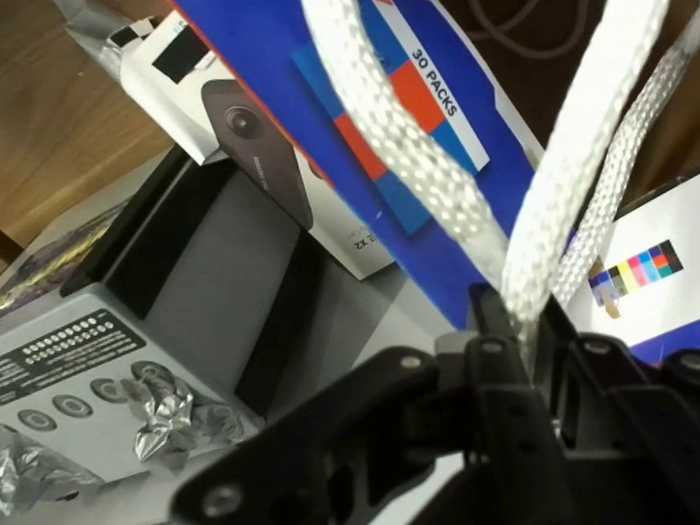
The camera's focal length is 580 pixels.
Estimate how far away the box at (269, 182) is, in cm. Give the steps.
Real size ≈ 21.9 cm
Edge pixels: (141, 40), (351, 272)
Apparent size = √((351 - 141)² + (272 - 40)²) = 313 px
Distance = focal length · real size / apparent size = 580 · 21.9 / 313 = 40.6 cm
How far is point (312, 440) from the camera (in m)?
0.096
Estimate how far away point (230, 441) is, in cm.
36.4
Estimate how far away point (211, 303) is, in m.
0.362
